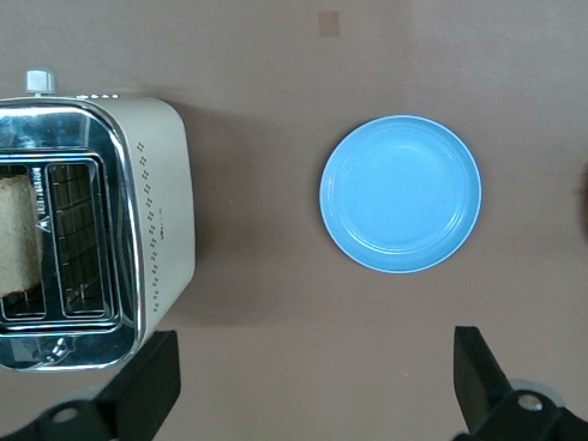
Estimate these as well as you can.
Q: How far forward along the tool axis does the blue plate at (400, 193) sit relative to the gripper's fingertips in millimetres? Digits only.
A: 422
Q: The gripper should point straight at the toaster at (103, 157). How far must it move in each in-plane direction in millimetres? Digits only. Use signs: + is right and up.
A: -199, 47
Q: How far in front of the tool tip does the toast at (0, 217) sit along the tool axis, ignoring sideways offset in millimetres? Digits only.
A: 221
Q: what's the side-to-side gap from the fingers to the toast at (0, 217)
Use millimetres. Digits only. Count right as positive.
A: -282
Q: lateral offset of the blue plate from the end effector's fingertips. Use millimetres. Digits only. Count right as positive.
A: 73
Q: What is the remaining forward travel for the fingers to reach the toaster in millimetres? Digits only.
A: 233
